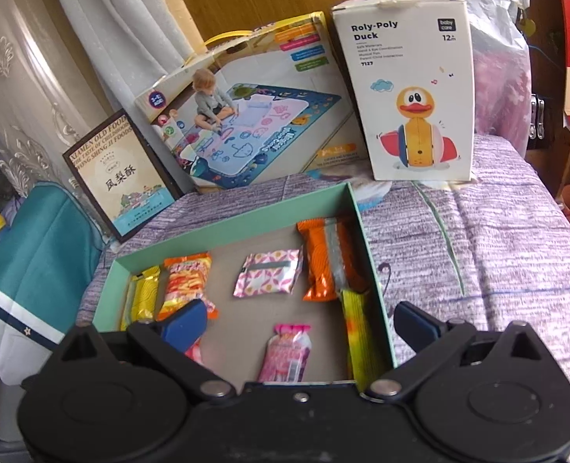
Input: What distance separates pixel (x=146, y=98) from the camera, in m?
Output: 0.381 m
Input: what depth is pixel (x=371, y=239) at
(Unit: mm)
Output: 328 mm
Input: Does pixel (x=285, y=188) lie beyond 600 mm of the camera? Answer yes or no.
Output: no
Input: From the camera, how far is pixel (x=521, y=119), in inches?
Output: 13.8 in
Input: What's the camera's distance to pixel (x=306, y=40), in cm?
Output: 30.3 cm
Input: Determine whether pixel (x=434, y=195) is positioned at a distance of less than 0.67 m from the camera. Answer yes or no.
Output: yes
